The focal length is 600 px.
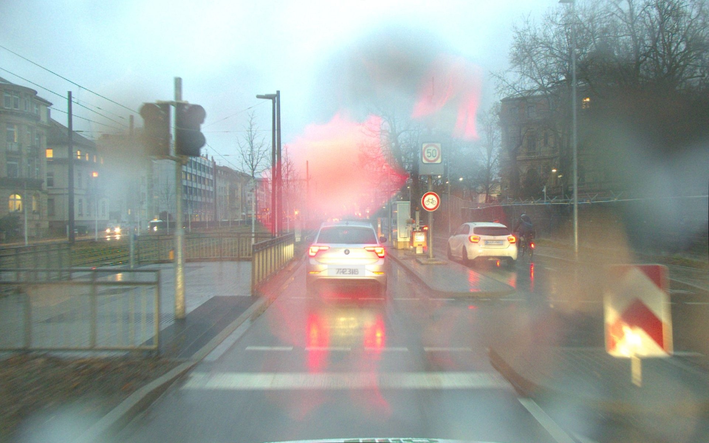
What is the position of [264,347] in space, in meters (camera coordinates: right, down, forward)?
(-1.12, 1.44, 6.99)

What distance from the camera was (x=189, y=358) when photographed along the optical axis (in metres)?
6.49

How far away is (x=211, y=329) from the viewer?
26.7ft

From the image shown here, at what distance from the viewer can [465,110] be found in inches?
739

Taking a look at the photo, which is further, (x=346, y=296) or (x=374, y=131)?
(x=374, y=131)

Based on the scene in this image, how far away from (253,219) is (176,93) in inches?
609

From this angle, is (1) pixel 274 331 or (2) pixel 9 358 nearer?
(2) pixel 9 358

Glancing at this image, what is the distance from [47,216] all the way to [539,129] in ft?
270

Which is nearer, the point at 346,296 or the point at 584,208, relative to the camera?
the point at 584,208

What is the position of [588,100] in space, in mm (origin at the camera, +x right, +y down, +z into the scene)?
(2026, -995, 5301)

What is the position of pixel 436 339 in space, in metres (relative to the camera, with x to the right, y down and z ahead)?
(2.45, 3.72, 19.10)

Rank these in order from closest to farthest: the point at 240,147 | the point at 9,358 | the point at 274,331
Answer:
the point at 9,358 < the point at 274,331 < the point at 240,147

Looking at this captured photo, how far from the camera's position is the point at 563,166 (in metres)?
5.39

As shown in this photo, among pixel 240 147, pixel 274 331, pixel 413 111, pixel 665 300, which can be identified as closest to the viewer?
pixel 665 300

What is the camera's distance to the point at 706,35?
196 inches

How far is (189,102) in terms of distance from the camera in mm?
8699

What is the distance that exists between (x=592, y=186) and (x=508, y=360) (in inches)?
65.7

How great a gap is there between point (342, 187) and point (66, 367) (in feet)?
21.3

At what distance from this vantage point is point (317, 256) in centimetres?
1162

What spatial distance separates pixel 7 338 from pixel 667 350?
6529mm

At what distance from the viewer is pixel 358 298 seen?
11.6m

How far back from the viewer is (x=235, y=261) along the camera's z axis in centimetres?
2051

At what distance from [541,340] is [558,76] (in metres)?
2.24
